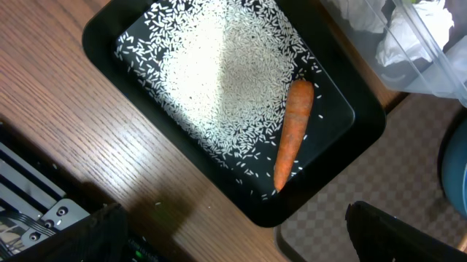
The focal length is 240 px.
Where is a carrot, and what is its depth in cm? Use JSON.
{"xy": [300, 97], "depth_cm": 24.9}
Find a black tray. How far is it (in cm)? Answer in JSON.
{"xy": [339, 138], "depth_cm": 29.2}
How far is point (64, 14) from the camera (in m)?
0.231
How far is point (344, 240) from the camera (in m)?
0.324
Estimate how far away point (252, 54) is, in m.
0.259
